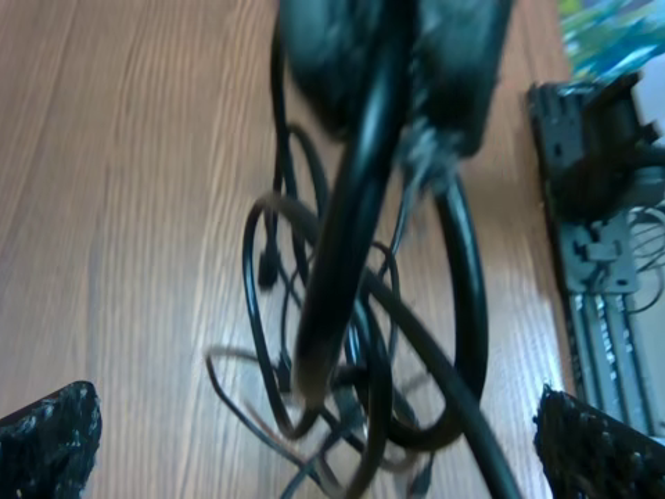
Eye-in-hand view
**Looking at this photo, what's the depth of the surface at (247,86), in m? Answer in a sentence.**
The surface at (247,86) lies at roughly 0.541 m from the camera.

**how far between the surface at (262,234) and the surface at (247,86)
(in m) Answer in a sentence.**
The Euclidean distance from the surface at (262,234) to the surface at (247,86) measures 0.194 m.

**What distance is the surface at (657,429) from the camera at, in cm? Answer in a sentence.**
The surface at (657,429) has a depth from the camera of 39.3 cm.

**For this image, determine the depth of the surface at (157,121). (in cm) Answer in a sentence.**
From where the picture was taken, the surface at (157,121) is about 52.5 cm away.

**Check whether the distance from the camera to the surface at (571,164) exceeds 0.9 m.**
No

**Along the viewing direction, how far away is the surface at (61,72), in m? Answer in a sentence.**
The z-distance from the camera to the surface at (61,72) is 0.551 m.

